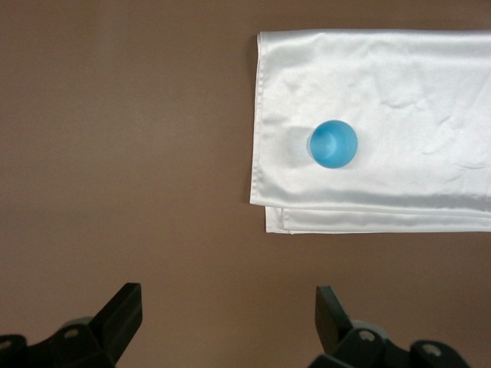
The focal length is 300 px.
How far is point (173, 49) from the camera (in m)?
0.527
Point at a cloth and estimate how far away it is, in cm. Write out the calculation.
Pixel: (383, 115)
Opposite edges: (370, 31), (370, 232)
Size in pixels = 232 - 31 = 201 px
Actual size ≈ 35.6 cm
Distance from the camera = focal length × actual size / size in pixels = 300 × 35.6 / 201 = 53.1 cm
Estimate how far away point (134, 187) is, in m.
0.557
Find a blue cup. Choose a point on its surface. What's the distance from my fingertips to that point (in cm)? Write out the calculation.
Where the fingertips would meet: pixel (229, 299), depth ≈ 16.4 cm
Blue cup: pixel (332, 144), depth ≈ 45.2 cm
Ahead = object depth - fingertip depth = 45.2 - 16.4 = 28.8 cm
Right of the fingertips ≈ 13.9 cm
Down from the fingertips ≈ -12.7 cm
Straight-line distance = √(ahead² + right² + down²) = √(28.8² + 13.9² + (-12.7)²) = 34.4 cm
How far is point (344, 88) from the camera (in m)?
0.527
